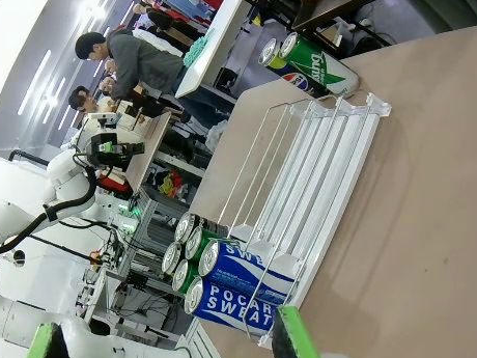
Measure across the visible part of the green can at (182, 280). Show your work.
Physical size ≈ 4.9 cm
Endpoints: (177, 292), (192, 262)
Size in the image = √((192 − 177)² + (292 − 262)²) = 34 px
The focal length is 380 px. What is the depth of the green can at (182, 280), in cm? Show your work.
Depth = focal length × physical size / size in the image = 380 × 4.9 / 34 = 54.8 cm
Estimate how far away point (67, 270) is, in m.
3.017
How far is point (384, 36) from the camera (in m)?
1.728
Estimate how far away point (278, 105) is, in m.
0.820
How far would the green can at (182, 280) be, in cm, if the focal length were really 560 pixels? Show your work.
Depth = focal length × physical size / size in the image = 560 × 4.9 / 34 = 80.7 cm
